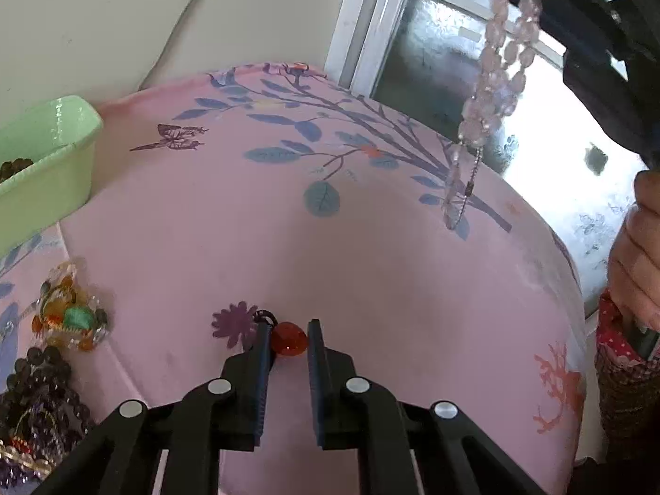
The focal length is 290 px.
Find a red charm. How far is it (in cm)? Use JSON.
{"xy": [287, 338], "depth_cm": 12.2}
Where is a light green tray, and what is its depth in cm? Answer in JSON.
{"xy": [56, 132], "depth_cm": 20.3}
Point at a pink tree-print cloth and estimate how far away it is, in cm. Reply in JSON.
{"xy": [269, 187], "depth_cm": 20.7}
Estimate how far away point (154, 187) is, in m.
0.190
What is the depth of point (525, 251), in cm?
23.5
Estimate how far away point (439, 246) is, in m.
0.201
